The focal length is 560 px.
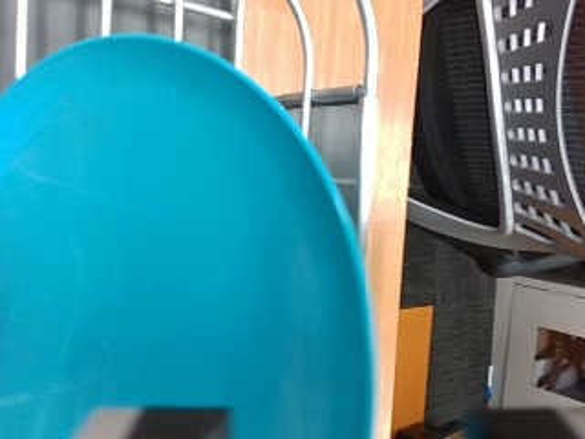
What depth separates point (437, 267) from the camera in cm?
169.4

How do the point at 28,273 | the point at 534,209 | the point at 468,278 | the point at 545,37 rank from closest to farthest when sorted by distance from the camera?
the point at 28,273, the point at 545,37, the point at 534,209, the point at 468,278

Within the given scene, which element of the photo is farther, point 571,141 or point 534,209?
point 534,209

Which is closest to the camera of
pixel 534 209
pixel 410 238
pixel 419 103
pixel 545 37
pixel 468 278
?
pixel 545 37

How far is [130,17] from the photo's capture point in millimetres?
249

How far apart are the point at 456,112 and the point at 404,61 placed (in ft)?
1.753

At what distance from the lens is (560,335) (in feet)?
6.289

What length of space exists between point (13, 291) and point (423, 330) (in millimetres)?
1587

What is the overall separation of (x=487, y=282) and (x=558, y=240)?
1.160 metres

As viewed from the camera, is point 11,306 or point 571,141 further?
point 571,141

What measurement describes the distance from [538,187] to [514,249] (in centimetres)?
19.5

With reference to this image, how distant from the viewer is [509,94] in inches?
28.20

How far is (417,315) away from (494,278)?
0.408 m

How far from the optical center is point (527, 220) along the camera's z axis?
791 millimetres

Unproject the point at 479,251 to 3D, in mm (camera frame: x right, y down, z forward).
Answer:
(292, 54, 920)

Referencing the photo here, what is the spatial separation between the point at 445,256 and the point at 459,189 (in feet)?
2.706

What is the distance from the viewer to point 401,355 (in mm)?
1617

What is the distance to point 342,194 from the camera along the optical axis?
23.8 centimetres

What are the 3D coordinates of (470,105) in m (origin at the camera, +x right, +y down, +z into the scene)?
(0.265, -0.178, 0.883)

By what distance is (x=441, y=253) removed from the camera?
170.1 centimetres

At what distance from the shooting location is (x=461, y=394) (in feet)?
6.041

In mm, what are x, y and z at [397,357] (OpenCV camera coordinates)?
(274, 399, 1608)

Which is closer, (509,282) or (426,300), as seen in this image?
(426,300)
